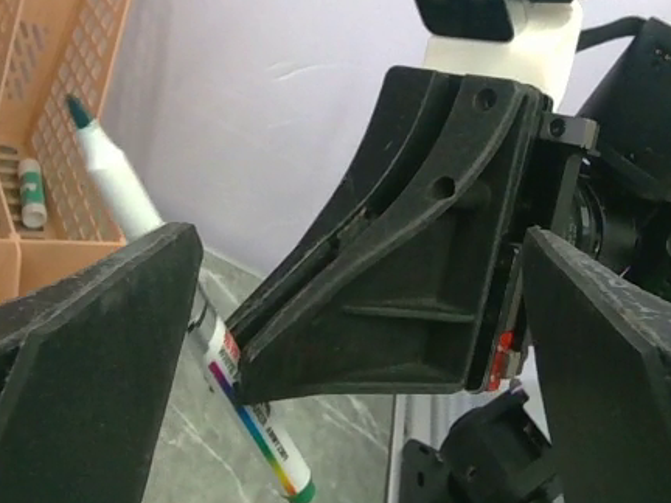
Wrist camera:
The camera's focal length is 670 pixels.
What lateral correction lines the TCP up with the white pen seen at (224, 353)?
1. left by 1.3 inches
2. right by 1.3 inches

1.

